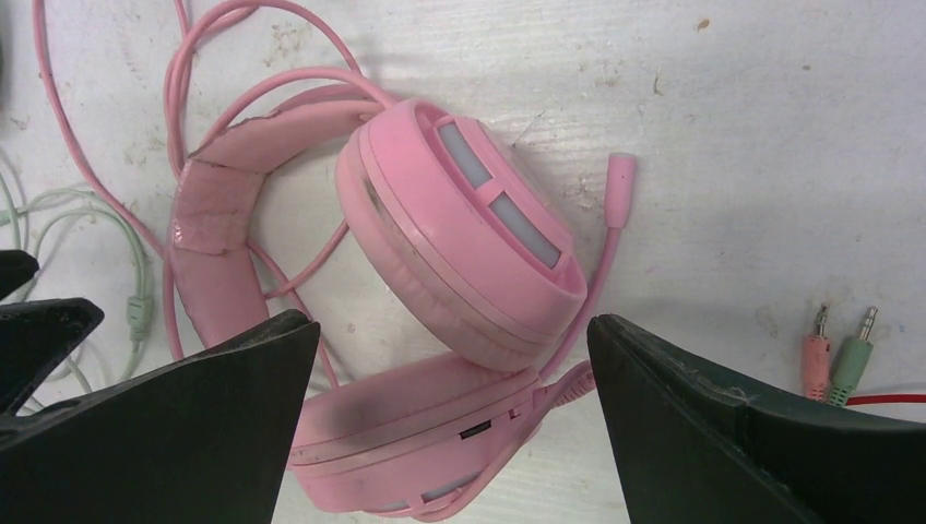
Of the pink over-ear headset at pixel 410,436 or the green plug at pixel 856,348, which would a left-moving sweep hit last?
the pink over-ear headset
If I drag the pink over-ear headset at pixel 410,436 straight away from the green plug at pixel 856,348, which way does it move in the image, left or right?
left
